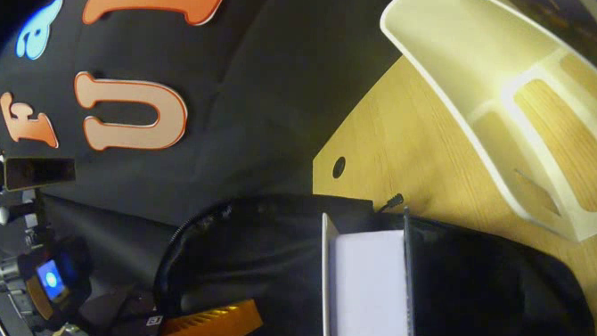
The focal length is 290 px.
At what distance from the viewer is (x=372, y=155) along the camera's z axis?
1.764 ft

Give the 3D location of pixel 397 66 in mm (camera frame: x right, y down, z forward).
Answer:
(190, -252, 549)

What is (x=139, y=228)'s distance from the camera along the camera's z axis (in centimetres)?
87.9

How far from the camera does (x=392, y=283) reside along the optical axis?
0.331ft

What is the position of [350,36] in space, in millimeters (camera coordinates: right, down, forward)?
(81, -294, 499)

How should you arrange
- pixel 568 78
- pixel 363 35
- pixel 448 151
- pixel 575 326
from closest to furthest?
pixel 575 326, pixel 568 78, pixel 448 151, pixel 363 35

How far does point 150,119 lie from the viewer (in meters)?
0.618

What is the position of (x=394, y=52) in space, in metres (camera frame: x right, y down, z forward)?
(0.178, -0.284, 0.536)

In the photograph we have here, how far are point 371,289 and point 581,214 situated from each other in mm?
214

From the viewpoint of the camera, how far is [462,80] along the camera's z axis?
0.254 m

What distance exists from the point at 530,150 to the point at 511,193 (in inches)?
5.89

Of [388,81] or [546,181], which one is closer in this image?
[546,181]

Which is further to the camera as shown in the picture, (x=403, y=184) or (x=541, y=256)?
(x=403, y=184)

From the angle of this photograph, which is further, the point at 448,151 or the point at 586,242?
the point at 448,151

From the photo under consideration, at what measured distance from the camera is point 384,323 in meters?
0.092

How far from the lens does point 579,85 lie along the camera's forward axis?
178 mm

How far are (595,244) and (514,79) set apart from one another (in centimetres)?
22.9

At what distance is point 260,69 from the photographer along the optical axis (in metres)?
0.553

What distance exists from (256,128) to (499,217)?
58.5 cm

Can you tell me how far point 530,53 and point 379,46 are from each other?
1.106 ft

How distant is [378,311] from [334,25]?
0.530m

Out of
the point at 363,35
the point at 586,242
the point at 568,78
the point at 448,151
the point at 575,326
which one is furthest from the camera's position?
the point at 363,35

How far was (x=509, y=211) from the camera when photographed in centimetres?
23.2
